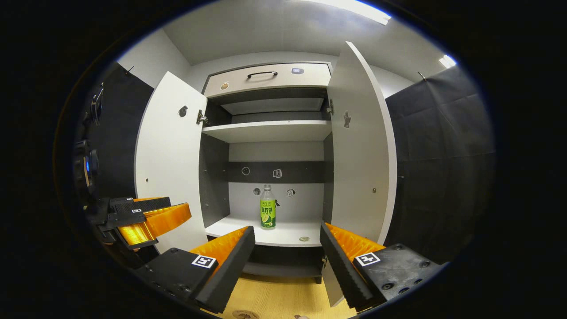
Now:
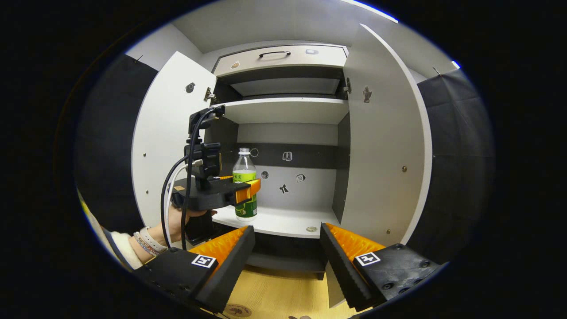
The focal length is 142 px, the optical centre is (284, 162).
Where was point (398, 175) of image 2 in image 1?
[371, 195]
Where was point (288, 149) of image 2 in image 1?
[277, 167]
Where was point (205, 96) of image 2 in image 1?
[197, 119]
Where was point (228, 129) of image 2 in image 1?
[220, 149]
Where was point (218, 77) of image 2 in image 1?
[208, 98]
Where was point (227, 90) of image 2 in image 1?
[217, 110]
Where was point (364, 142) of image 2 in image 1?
[345, 163]
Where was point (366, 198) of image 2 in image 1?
[348, 211]
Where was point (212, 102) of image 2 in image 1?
[204, 124]
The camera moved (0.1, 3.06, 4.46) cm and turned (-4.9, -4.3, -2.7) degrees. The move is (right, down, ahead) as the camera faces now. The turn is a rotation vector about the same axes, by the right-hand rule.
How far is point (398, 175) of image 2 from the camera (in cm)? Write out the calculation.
Match in image 1: (371, 195)
Lens distortion: too large to triangulate
Depth ≈ 14.1 cm
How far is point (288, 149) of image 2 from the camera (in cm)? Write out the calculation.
Match in image 1: (277, 167)
Lens distortion: small
With the camera's turn undone = (277, 167) rotated by (4.9, 4.3, 2.7) degrees = (288, 155)
Disparity in y = 155 − 149 = 6 px, too small to triangulate
Depth ≈ 63.9 cm
